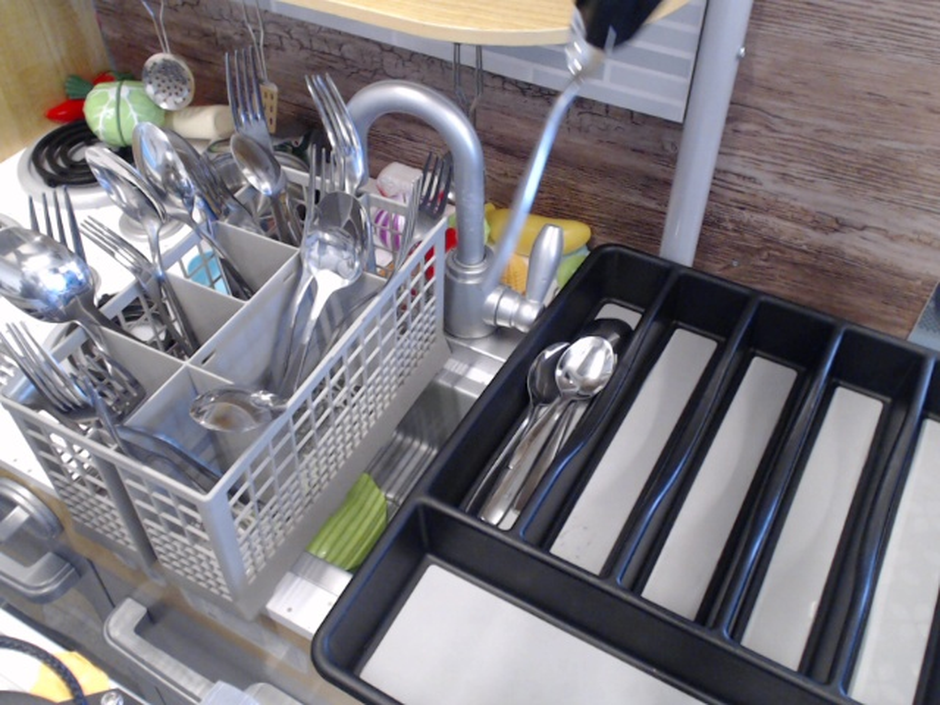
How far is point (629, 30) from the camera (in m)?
0.41
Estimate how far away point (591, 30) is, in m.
0.40
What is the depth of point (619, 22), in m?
0.41
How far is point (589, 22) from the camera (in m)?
0.40
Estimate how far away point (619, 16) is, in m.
0.41
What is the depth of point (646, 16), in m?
0.40
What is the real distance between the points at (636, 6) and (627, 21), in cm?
1.1
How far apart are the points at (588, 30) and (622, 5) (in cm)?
2.2
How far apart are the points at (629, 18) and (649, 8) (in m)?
0.01
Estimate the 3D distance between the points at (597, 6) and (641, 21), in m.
0.03
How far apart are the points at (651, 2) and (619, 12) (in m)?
0.02
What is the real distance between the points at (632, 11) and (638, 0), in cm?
0.7
